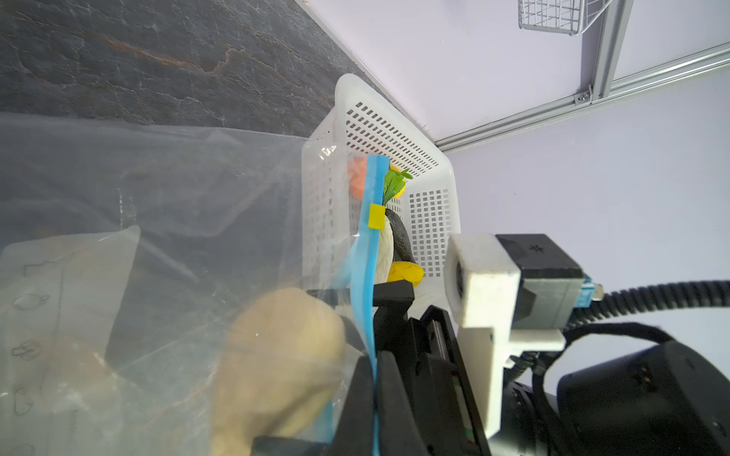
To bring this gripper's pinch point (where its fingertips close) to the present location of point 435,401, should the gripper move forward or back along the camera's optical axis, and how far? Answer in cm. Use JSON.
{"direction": "forward", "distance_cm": 3.1}

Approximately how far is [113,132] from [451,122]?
72.0cm

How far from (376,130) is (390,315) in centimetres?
24.3

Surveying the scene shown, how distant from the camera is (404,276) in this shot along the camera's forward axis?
1.356 ft

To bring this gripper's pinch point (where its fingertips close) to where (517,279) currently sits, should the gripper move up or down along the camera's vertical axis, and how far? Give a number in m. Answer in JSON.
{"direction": "up", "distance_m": 0.032}

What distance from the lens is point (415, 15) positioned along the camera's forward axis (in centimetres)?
43.5

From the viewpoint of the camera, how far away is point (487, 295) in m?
0.099

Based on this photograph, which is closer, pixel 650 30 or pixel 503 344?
pixel 503 344

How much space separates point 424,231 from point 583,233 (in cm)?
41.4

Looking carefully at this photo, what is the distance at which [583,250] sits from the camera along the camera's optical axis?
2.014 feet

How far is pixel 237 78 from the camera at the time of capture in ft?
0.909

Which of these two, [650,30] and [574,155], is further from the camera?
[574,155]

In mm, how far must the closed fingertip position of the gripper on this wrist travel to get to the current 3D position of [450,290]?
53

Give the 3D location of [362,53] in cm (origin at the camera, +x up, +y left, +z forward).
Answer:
(30.5, 1.5, 48.9)

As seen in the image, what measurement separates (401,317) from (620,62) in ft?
2.355

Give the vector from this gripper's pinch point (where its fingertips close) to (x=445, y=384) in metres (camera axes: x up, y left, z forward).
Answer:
(-0.027, -0.040, 0.039)

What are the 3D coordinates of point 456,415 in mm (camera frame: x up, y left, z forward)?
(-85, -41, 121)

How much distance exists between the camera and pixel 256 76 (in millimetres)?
296

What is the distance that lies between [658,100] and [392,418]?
86.2 cm

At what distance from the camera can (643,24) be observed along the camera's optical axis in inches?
17.87

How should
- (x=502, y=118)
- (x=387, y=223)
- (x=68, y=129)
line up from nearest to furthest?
1. (x=68, y=129)
2. (x=387, y=223)
3. (x=502, y=118)

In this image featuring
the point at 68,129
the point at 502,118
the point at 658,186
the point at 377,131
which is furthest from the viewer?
the point at 502,118

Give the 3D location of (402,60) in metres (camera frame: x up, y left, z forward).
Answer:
(0.311, -0.066, 0.520)

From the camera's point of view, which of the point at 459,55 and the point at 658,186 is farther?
the point at 658,186

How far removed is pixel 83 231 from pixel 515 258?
0.259m

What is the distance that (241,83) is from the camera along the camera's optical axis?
0.921ft

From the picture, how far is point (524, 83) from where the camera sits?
0.593 meters
